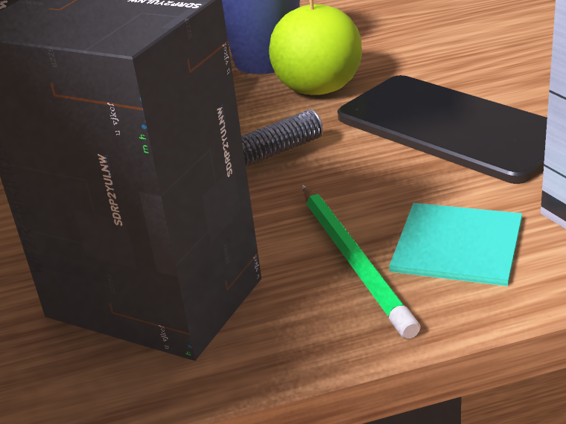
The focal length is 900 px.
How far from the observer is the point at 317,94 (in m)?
0.651

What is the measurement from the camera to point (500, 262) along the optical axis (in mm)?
465

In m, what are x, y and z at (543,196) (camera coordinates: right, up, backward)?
(0.143, 0.009, -0.496)

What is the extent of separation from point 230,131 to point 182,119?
4.2cm

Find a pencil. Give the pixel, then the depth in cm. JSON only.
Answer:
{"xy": [363, 267], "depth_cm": 46.4}

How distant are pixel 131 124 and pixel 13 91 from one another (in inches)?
2.40

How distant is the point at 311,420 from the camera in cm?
41.5

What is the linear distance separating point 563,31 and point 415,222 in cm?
12.9

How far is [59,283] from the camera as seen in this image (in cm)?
44.8

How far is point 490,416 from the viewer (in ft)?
5.184

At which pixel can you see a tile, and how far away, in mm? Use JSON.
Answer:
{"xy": [458, 244], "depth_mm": 482}

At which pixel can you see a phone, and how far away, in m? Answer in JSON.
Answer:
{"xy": [452, 126], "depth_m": 0.581}

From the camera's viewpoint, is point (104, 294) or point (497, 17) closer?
point (104, 294)

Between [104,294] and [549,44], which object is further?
[549,44]

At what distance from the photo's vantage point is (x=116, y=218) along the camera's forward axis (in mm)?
400

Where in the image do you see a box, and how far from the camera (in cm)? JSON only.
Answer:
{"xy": [123, 161], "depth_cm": 37.8}

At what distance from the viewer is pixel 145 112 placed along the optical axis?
0.358 meters

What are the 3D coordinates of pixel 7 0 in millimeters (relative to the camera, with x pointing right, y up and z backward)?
(-189, 145, -618)

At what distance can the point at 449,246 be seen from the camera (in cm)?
48.1

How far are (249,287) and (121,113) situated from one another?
0.140m

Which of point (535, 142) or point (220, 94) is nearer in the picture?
point (220, 94)
